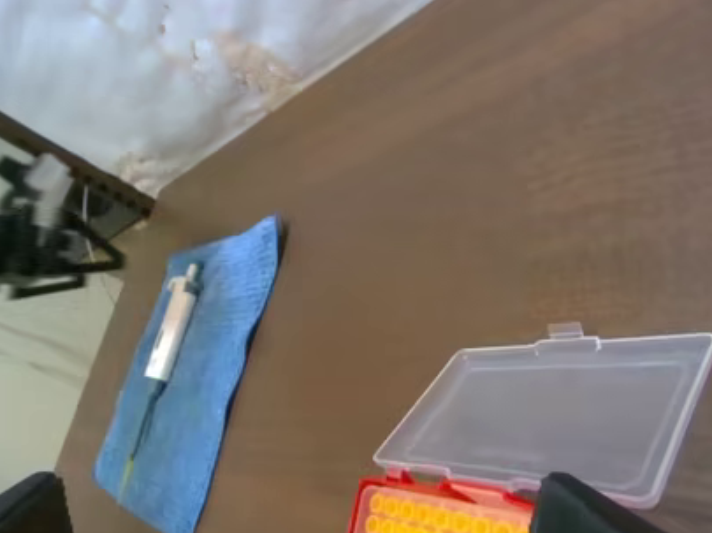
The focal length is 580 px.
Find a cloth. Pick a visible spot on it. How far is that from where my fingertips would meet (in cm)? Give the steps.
Where the fingertips would meet: at (300, 479), depth ≈ 9.9 cm
Cloth: at (164, 491), depth ≈ 54.5 cm
Ahead = object depth - fingertip depth = 54.5 - 9.9 = 44.6 cm
Right of the fingertips ≈ -12.8 cm
Down from the fingertips ≈ 14.9 cm
Total distance = √(ahead² + right² + down²) = √(44.6² + (-12.8)² + 14.9²) = 48.7 cm
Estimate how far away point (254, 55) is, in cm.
62.6
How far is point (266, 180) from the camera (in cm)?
63.6
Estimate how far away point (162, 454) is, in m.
0.579
